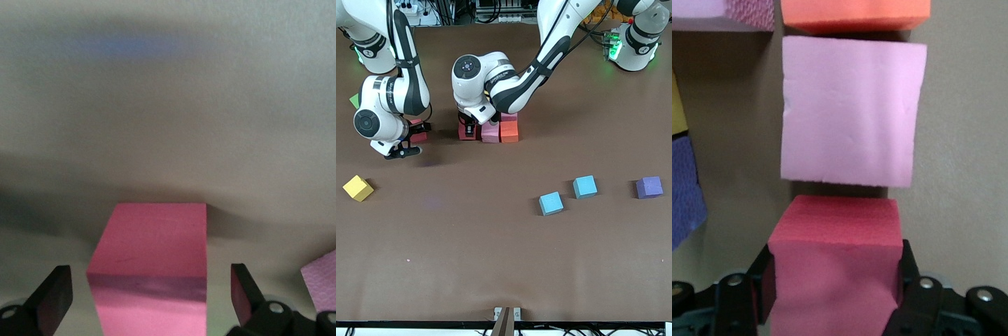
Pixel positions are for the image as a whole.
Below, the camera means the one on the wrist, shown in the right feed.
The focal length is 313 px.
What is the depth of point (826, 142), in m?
0.132
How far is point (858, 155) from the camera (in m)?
0.133
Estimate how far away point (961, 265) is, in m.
0.213
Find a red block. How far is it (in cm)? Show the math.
Pixel: (833, 260)
Edge pixels: (775, 266), (897, 266)
Apparent span = 897 - 775 = 122 px
Real span: about 5.4 cm
Distance = focal length * real span / apparent span = 313 * 5.4 / 122 = 13.9 cm
